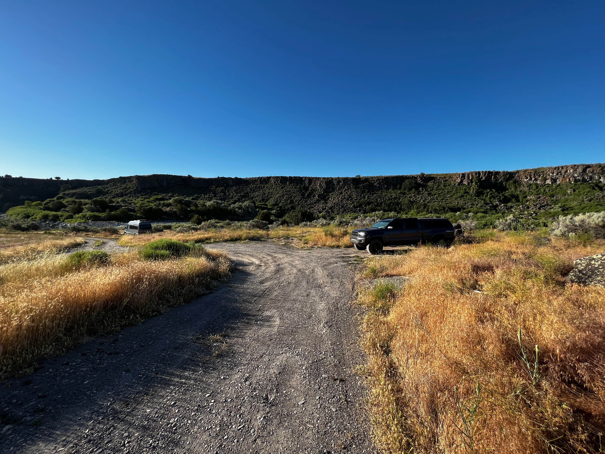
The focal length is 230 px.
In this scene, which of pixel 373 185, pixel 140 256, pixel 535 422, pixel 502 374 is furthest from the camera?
pixel 373 185

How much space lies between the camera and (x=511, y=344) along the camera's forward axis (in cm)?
289

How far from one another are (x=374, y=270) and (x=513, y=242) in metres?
7.36

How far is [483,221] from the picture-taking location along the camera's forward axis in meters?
22.6

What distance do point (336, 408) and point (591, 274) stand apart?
261 inches

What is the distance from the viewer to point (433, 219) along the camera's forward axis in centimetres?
1304

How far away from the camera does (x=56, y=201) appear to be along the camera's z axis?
4606 centimetres

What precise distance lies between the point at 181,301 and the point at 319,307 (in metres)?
3.47

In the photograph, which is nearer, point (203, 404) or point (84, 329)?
point (203, 404)

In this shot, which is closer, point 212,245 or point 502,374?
point 502,374

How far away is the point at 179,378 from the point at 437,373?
129 inches

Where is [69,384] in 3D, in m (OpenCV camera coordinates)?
(-2.88, 1.95, 2.81)

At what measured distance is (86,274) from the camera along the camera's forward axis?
5.34m

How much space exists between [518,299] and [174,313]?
22.8ft

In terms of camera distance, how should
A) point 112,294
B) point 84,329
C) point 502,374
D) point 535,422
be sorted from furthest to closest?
point 112,294, point 84,329, point 502,374, point 535,422

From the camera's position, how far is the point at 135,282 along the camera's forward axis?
5520mm

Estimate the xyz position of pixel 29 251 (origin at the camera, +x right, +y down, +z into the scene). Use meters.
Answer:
(-13.37, 1.19, 11.12)

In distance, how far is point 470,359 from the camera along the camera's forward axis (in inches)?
108

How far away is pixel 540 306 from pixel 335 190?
57.0m

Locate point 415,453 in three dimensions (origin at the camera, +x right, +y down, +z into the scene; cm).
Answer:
(96, 193, 194)

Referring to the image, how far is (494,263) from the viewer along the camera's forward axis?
6.80 meters

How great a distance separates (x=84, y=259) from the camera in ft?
23.8

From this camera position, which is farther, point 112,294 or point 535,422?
point 112,294
